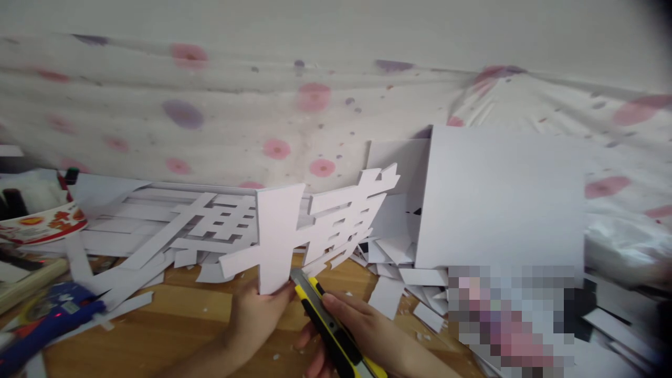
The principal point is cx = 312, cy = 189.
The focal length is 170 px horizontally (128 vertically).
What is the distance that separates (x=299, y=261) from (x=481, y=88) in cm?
55.1

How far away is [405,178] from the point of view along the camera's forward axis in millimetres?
493

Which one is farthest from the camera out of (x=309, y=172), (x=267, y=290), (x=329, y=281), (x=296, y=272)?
(x=309, y=172)

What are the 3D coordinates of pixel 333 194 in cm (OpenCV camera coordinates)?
(2.3, 0.7, 18.0)

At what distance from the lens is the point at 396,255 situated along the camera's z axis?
0.386m

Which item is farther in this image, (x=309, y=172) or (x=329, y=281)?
(x=309, y=172)

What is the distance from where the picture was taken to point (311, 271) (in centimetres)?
27.1

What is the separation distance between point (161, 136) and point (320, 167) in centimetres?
45.5

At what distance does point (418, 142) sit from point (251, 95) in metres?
0.429

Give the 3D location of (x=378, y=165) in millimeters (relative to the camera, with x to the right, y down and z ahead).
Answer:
(187, -88, 466)

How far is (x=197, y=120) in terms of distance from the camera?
0.426 metres

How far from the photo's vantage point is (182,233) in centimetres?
40.8

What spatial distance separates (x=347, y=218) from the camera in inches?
9.30

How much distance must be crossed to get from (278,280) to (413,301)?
299 millimetres

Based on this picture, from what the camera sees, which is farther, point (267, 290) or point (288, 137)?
point (288, 137)

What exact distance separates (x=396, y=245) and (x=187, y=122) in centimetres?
67.2

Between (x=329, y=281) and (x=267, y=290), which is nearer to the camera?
(x=267, y=290)

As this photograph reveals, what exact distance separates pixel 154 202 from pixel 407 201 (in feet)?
2.443

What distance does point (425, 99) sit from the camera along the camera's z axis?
0.358 meters

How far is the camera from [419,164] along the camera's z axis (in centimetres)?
45.9

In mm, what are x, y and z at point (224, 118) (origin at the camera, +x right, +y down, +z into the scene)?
(-220, -235, 419)

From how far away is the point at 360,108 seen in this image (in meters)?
0.378

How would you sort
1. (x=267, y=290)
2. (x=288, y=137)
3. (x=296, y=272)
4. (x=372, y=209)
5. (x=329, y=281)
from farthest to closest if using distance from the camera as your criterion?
1. (x=288, y=137)
2. (x=329, y=281)
3. (x=372, y=209)
4. (x=296, y=272)
5. (x=267, y=290)
